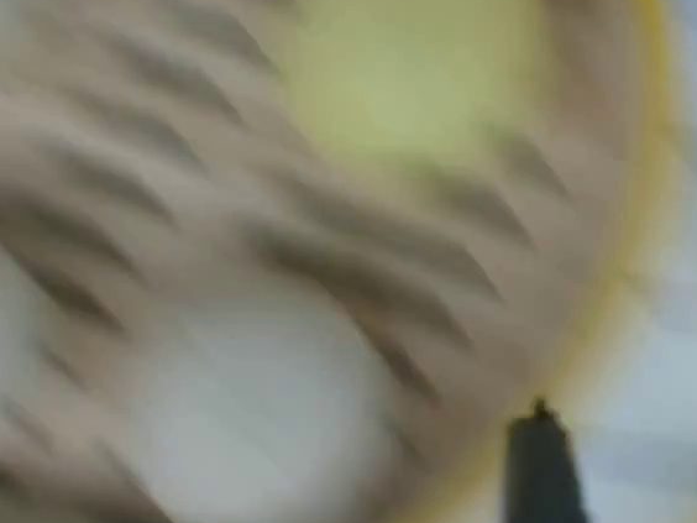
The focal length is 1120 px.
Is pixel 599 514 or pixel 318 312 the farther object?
pixel 599 514

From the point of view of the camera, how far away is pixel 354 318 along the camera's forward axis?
0.758ft

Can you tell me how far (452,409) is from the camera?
0.21m

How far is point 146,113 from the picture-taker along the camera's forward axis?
244 mm

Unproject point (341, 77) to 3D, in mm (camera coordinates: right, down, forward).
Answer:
(-1, -37, 224)

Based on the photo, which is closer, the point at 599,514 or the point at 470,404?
the point at 470,404

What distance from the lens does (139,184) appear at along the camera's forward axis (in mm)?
243

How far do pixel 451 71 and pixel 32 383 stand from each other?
0.11 meters

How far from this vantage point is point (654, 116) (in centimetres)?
20.3

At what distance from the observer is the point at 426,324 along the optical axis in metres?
0.23

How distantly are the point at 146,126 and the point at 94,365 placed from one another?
0.05m

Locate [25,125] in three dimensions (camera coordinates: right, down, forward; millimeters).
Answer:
(-71, -30, 244)

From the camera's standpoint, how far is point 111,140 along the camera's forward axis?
24.4cm

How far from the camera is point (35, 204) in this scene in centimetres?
24.3

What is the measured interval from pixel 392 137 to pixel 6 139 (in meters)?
0.09

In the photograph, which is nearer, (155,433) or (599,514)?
(155,433)

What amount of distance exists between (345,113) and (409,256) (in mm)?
33

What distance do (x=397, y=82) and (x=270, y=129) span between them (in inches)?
1.38

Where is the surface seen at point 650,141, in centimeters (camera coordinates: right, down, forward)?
(5.5, -2.2, 20.3)

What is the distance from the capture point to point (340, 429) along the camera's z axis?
8.34 inches

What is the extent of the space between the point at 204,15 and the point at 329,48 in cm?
3.8
